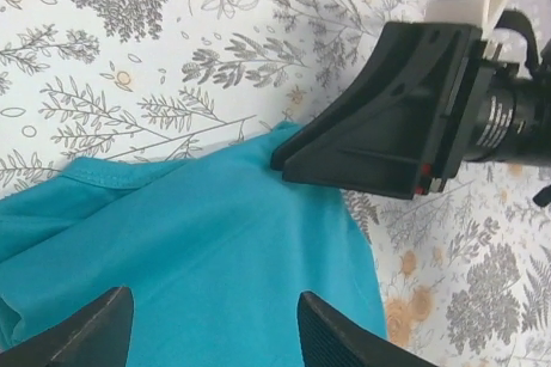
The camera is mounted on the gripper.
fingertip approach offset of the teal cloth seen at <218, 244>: 3.1 inches
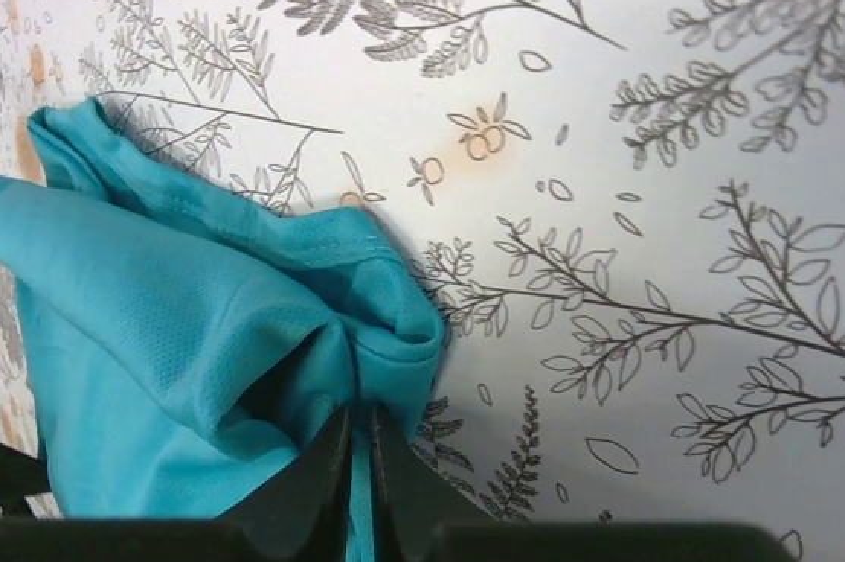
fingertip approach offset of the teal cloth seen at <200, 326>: 0.5 inches
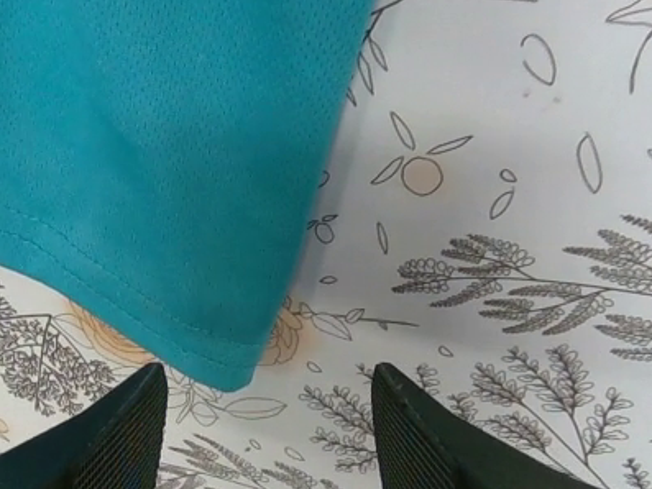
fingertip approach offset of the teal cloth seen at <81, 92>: 2.2 inches
